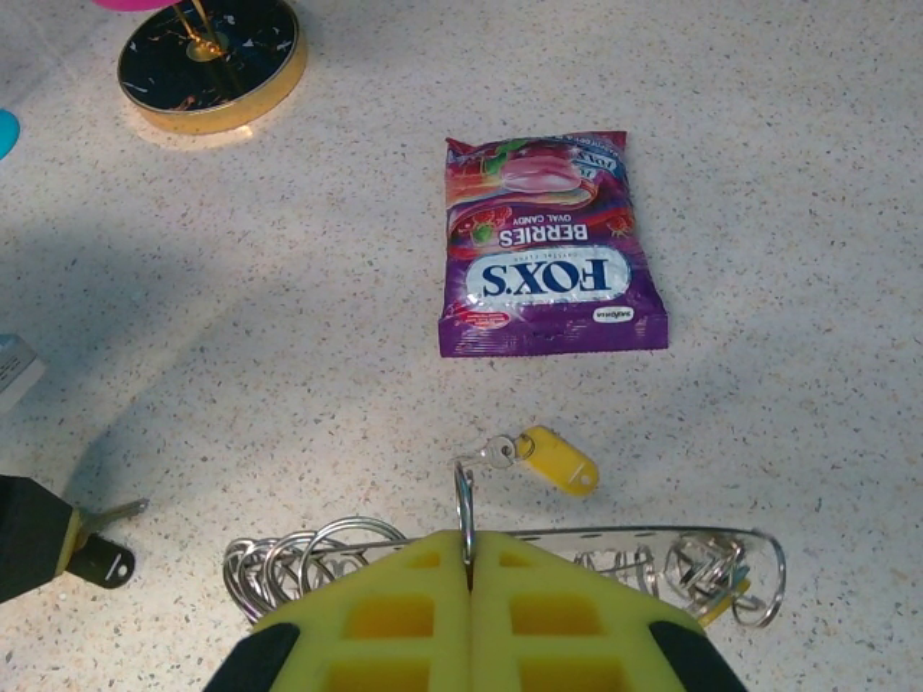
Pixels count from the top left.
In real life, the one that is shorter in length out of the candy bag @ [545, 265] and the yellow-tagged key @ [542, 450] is the yellow-tagged key.
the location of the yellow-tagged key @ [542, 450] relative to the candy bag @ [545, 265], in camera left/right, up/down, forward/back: 0.004 m to the left, 0.106 m down and 0.019 m back
